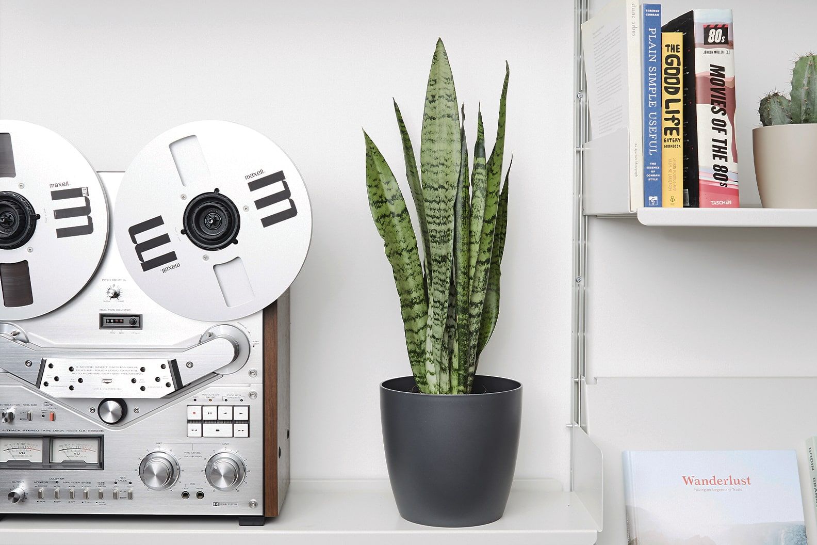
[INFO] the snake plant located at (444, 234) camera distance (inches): 54.2
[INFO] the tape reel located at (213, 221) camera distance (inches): 52.9
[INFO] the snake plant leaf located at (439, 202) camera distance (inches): 54.5
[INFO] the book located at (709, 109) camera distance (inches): 53.6
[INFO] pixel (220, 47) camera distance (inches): 62.5
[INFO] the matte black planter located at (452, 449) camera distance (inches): 53.8
